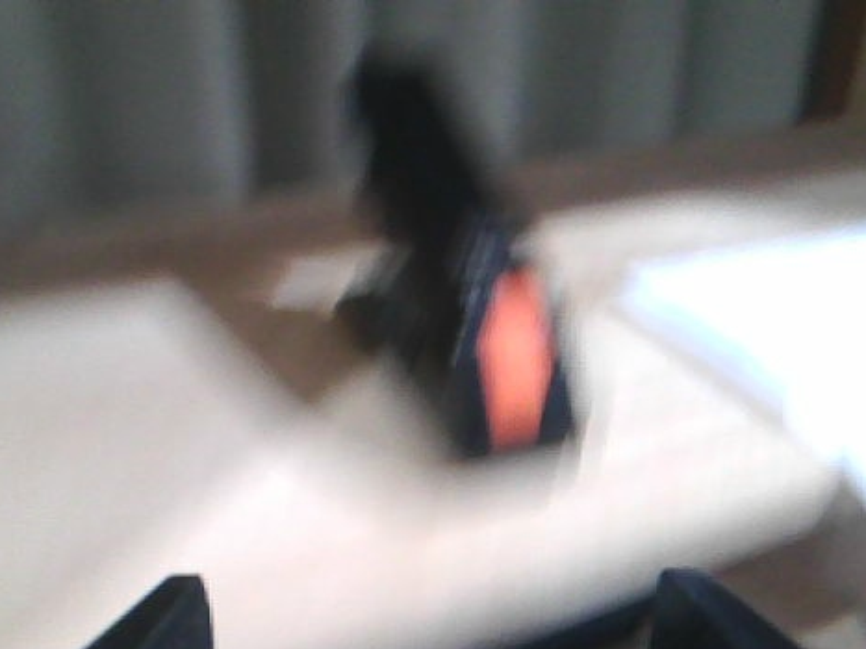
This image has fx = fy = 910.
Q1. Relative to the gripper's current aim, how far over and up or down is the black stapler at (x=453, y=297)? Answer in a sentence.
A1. Depth aside, aligning with the black stapler at (x=453, y=297) needs a move of 0.008 m to the right and 0.002 m up.

